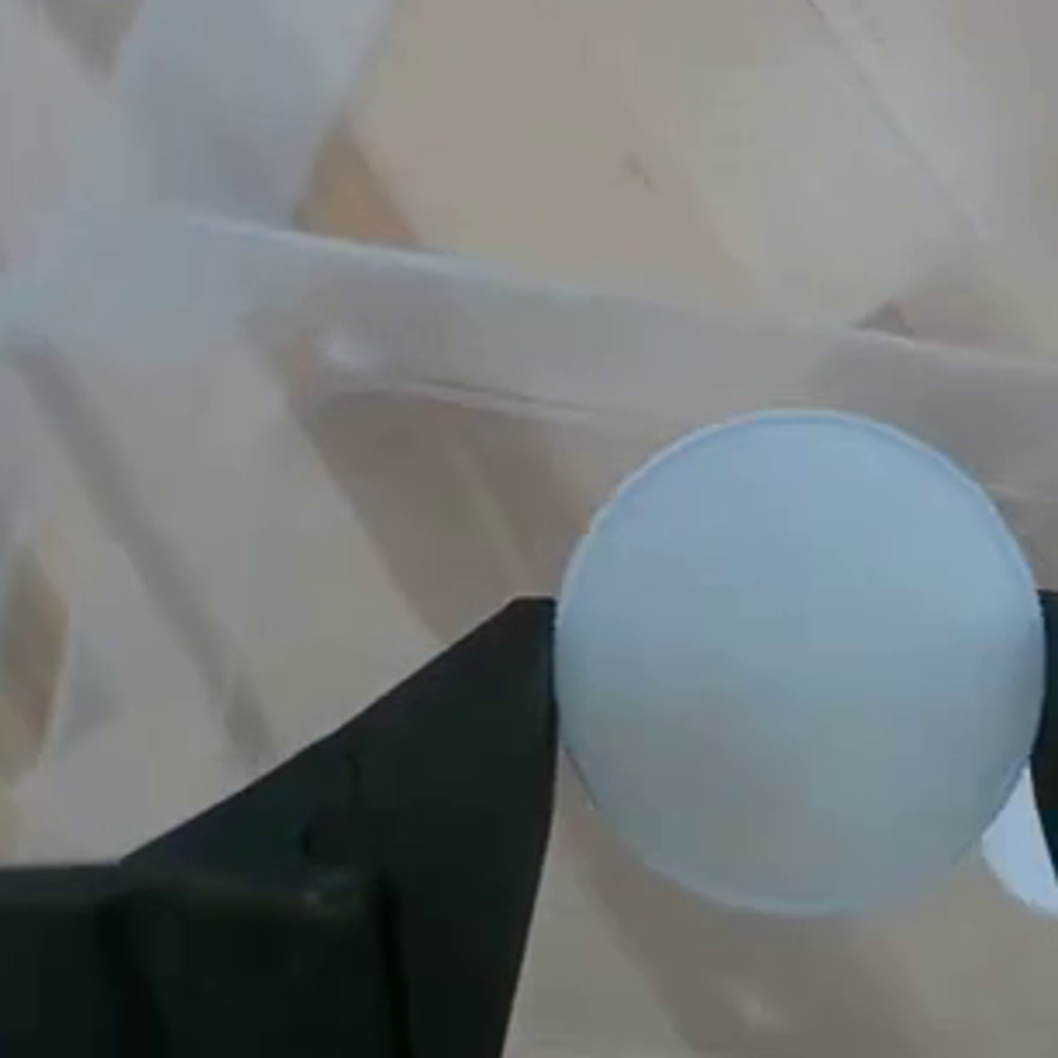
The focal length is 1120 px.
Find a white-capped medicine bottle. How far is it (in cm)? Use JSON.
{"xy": [801, 663], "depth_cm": 10.3}
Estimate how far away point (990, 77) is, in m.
0.23
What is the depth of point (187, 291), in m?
0.23
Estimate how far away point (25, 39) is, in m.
0.23
